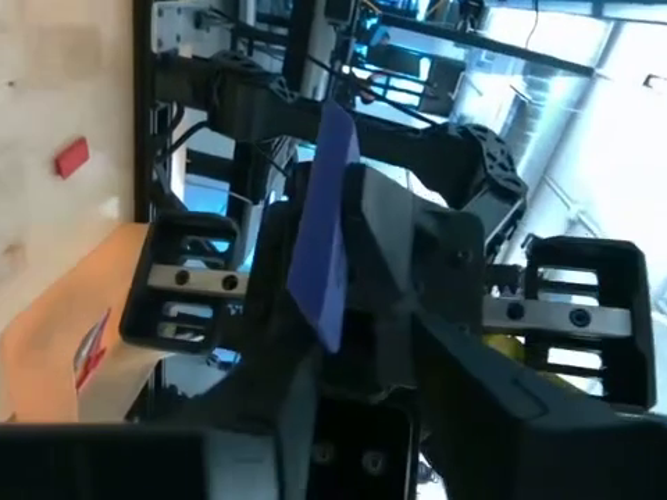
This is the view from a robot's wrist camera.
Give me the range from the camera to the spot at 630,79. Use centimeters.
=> 348
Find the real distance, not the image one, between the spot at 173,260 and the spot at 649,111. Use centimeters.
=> 396
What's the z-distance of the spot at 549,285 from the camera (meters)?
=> 0.16
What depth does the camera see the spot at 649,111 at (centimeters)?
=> 324
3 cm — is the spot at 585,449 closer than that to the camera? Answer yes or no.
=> No.
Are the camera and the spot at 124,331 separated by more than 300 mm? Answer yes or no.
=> No.
